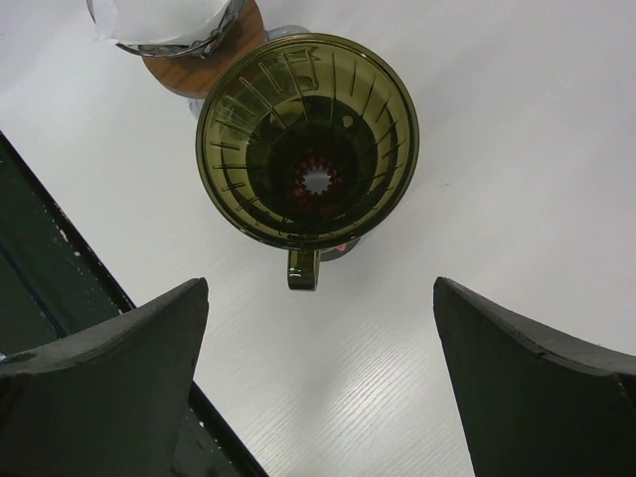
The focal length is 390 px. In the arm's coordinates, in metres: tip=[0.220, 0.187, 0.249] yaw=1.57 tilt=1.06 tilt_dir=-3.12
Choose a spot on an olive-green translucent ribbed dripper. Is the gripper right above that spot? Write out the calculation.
Olive-green translucent ribbed dripper: at (308, 138)
Where the gripper would land: (331, 299)
Offset right in the picture: about -0.011 m
Offset up in the picture: about 0.098 m
Picture right, in the arm's axes = (cos(yaw), sin(yaw)) = (cos(1.57), sin(1.57)) = (0.001, 1.000)
Picture up, in the arm's axes = (-sin(yaw), cos(yaw)) = (-1.000, 0.001)
Move = offset right * picture right + offset up * picture up = -0.011 * (0.001, 1.000) + 0.098 * (-1.000, 0.001) = (-0.098, -0.011) m
New position = tip + move = (0.220, 0.187) + (-0.098, -0.011) = (0.122, 0.176) m
Length of the move = sqrt((-0.098)^2 + (-0.011)^2) = 0.099 m
Lined up (within 0.02 m)? 0.099 >= 0.02, so no
